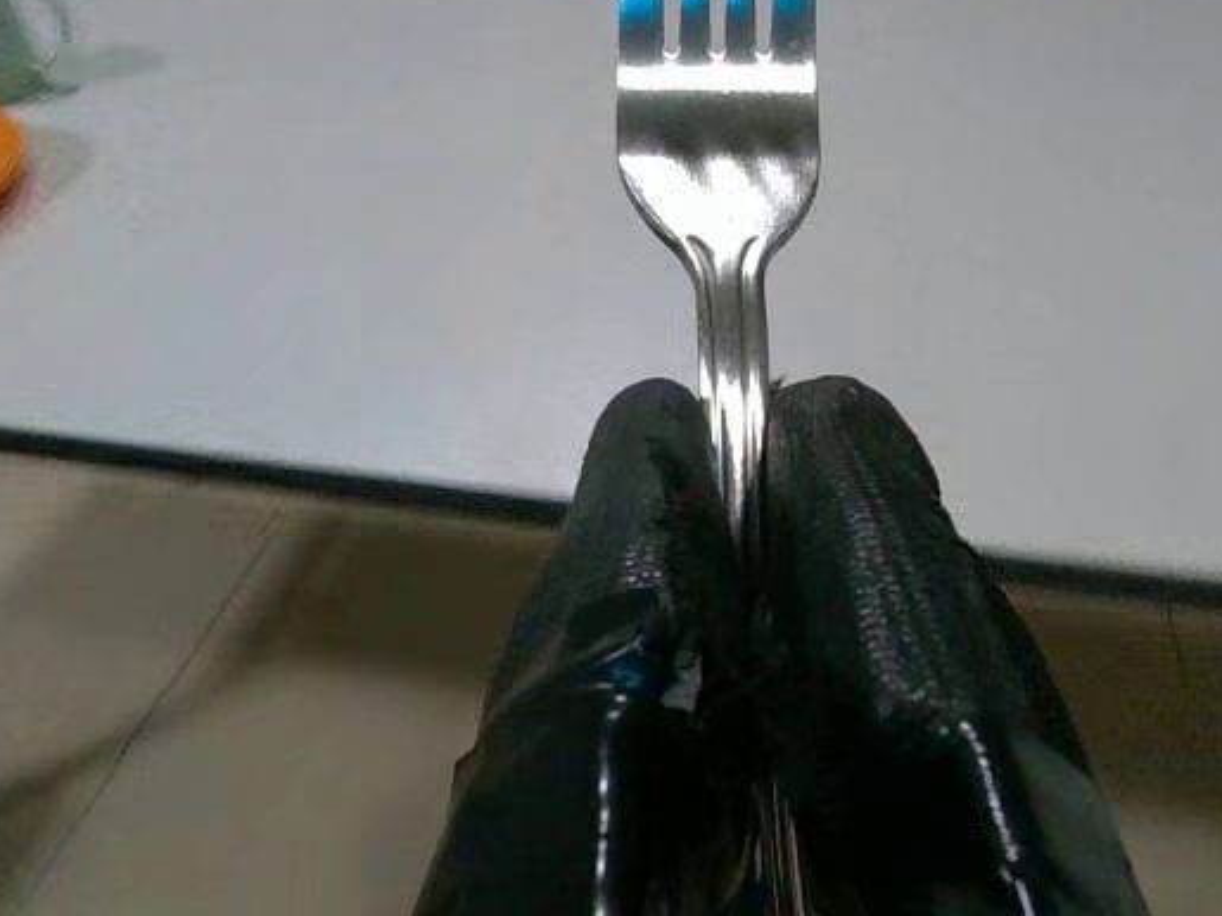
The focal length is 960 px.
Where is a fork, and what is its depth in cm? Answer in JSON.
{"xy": [715, 119], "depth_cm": 11.9}
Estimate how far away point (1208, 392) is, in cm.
31.3
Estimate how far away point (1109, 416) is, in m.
0.309
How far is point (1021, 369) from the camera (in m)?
0.330
